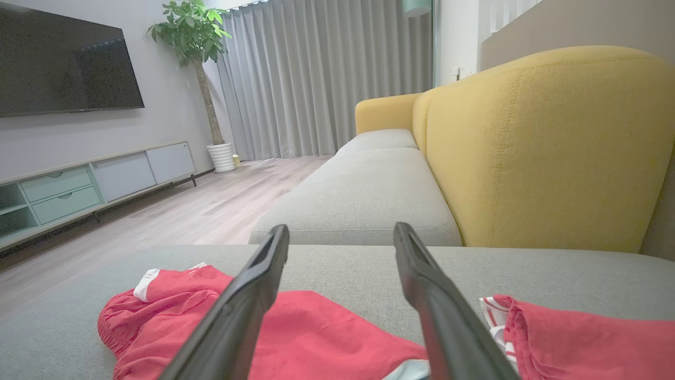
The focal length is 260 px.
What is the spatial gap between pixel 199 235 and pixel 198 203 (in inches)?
31.32

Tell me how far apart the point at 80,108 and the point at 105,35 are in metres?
0.738

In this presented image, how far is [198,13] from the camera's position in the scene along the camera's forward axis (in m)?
2.916

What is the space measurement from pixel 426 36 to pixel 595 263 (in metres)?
3.690

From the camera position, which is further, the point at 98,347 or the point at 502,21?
the point at 502,21

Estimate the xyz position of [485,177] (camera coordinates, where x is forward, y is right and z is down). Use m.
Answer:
(0.517, 0.297, -0.068)

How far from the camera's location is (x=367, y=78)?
11.449ft

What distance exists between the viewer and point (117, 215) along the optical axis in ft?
7.182

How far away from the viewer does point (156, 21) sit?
276.7 cm

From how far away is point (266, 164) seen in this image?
3.673 metres

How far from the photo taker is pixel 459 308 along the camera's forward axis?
68 mm

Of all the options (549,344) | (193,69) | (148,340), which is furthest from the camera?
(193,69)

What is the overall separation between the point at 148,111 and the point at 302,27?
2183 mm

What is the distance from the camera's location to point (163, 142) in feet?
9.439

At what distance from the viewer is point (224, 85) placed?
12.634ft

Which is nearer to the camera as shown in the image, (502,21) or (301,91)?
(502,21)

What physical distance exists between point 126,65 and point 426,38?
10.861ft

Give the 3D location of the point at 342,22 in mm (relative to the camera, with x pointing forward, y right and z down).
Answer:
(3296, 61, -2428)

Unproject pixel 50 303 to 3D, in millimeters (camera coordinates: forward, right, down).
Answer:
(424, -499, 161)

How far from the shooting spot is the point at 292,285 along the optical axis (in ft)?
1.222

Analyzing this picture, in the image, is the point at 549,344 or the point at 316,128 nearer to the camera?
the point at 549,344

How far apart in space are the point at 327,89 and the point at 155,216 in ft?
8.880

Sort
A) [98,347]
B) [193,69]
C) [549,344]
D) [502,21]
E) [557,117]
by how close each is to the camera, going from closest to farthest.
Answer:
1. [549,344]
2. [98,347]
3. [557,117]
4. [502,21]
5. [193,69]
